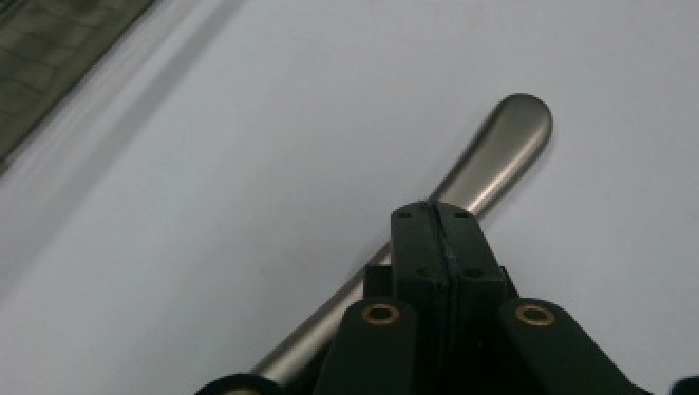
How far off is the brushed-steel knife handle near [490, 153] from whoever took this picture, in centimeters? About 12.8 centimeters.
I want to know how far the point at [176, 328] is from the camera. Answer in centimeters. About 11.9 centimeters.
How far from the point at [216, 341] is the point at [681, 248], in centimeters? About 11.9 centimeters.
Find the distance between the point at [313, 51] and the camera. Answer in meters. About 0.159 meters.
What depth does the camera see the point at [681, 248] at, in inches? About 4.3 inches.
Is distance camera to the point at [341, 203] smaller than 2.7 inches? No.
